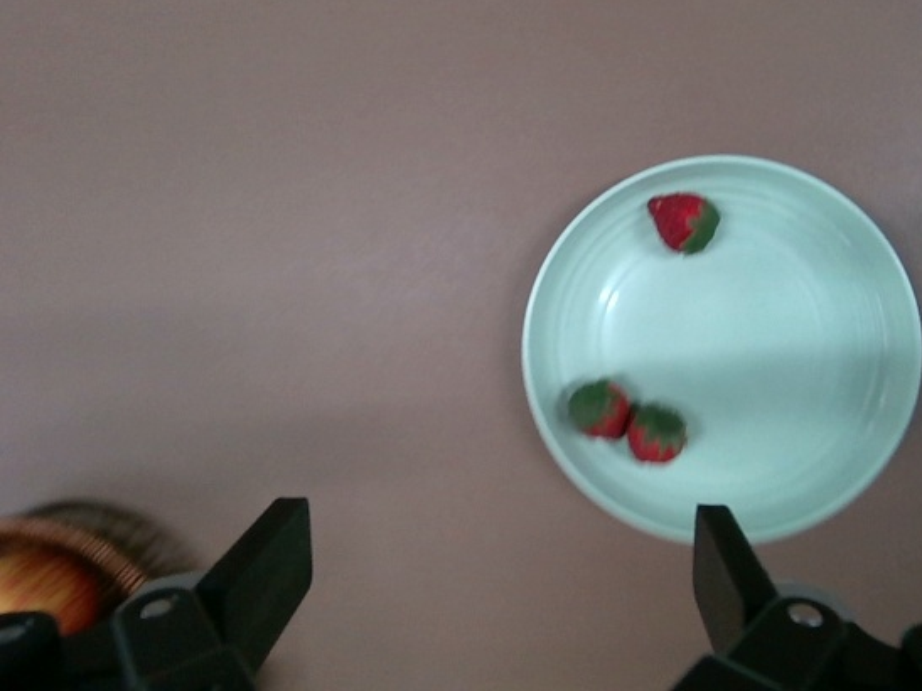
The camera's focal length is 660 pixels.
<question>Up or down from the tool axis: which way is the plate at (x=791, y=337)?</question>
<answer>up</answer>
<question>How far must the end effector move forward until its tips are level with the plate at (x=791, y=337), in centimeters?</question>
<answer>~18.5 cm</answer>
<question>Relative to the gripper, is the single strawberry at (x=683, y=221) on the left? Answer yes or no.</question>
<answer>no</answer>
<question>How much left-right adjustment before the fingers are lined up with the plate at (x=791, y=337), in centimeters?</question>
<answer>14.1 cm to the right</answer>
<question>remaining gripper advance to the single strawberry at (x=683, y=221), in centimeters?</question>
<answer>~17.0 cm</answer>
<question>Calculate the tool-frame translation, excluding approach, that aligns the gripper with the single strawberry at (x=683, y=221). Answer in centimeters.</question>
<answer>7.9 cm to the right / 8.4 cm up</answer>
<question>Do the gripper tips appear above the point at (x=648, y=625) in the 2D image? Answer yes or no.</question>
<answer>yes</answer>
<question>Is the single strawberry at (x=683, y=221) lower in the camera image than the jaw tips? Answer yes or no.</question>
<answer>no</answer>
